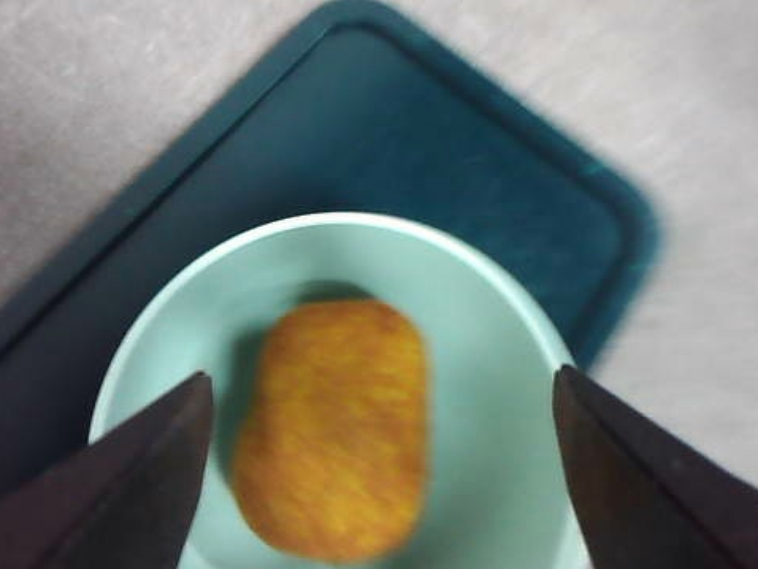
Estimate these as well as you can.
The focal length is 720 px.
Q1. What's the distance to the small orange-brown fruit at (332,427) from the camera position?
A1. It's roughly 18.9 centimetres from the lens.

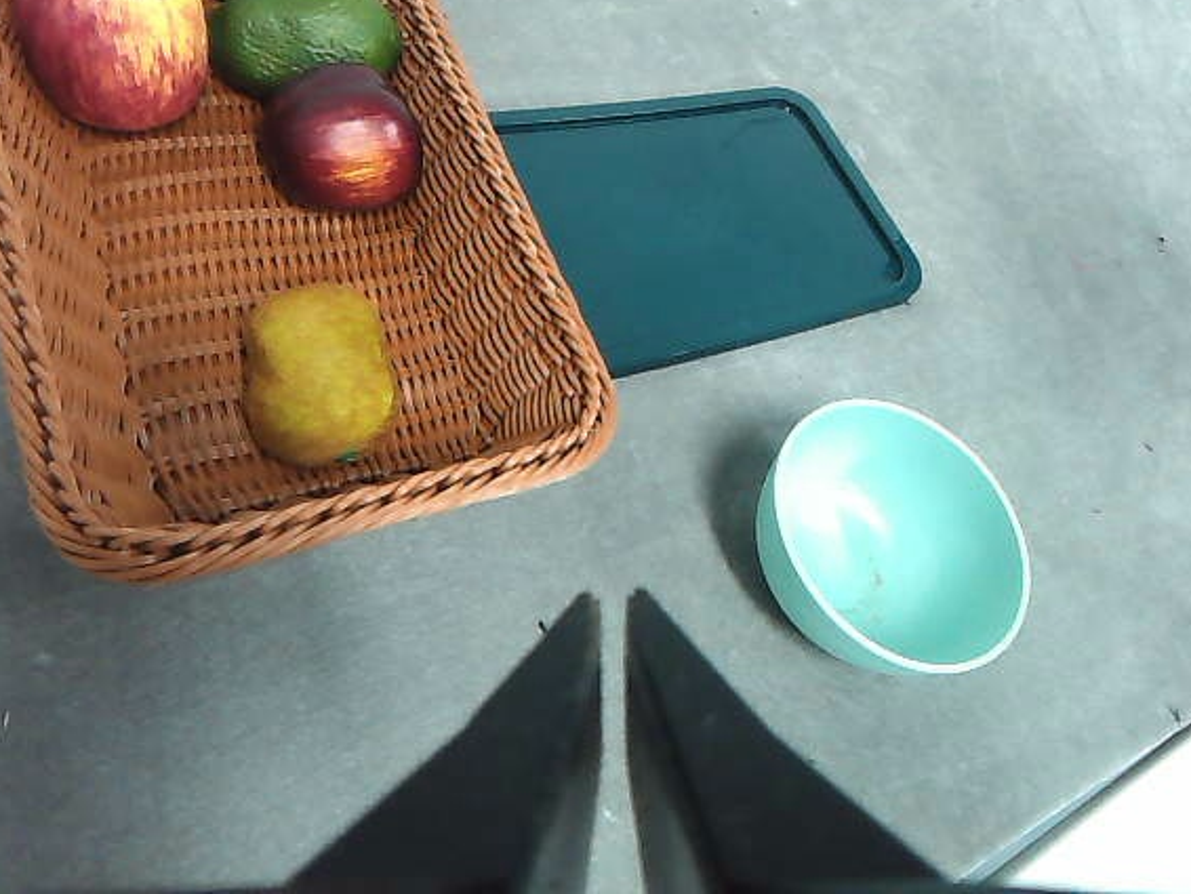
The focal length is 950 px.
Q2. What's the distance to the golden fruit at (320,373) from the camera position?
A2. It's roughly 33.5 centimetres from the lens.

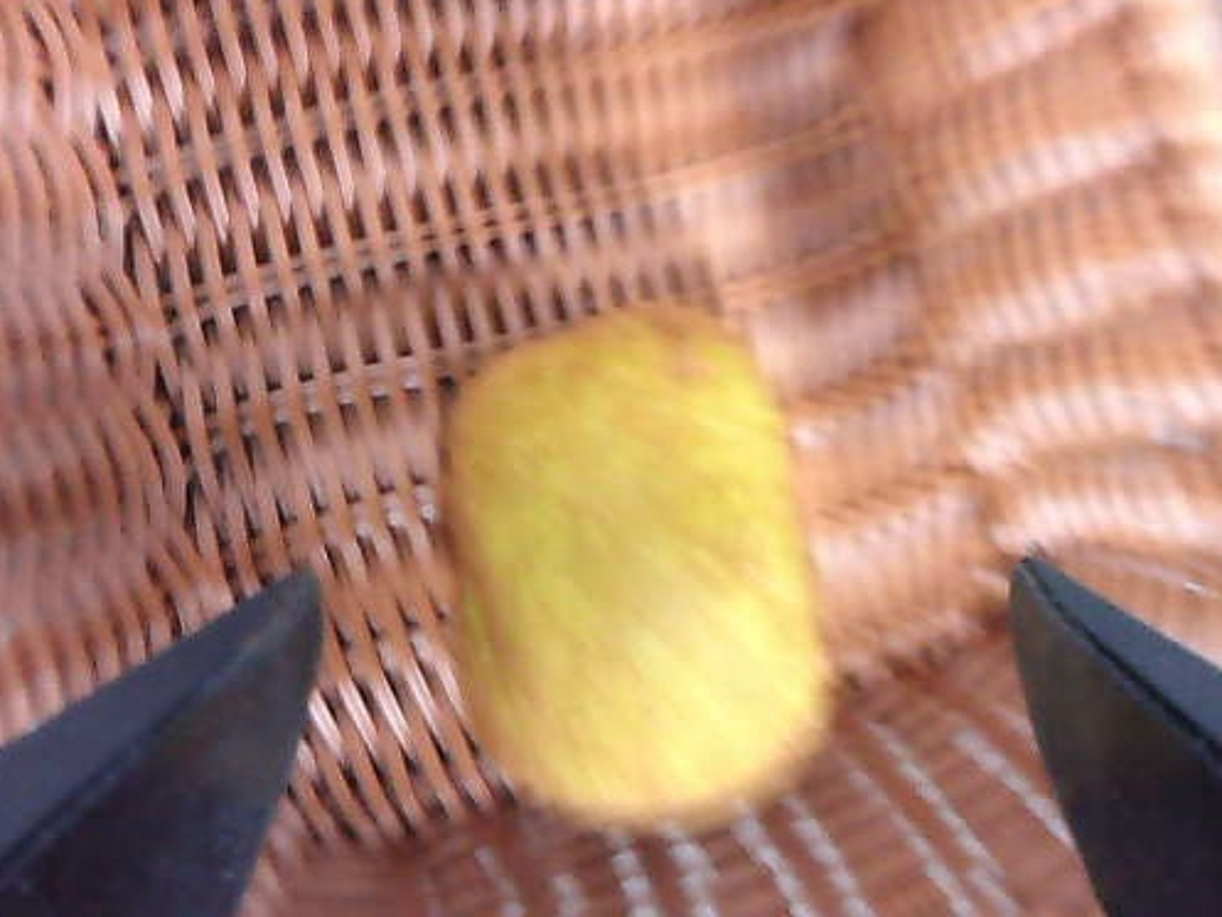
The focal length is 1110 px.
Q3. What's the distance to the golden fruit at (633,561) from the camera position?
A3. It's roughly 14.1 centimetres from the lens.

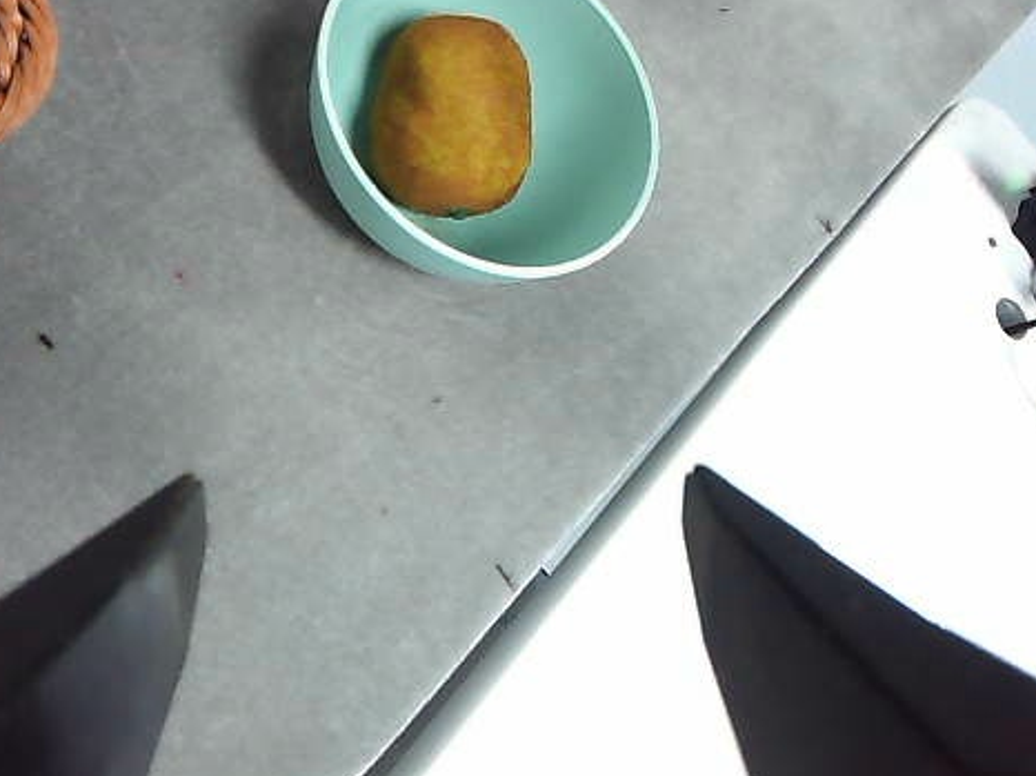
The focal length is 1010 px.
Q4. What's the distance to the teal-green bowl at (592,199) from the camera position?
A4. It's roughly 34.3 centimetres from the lens.

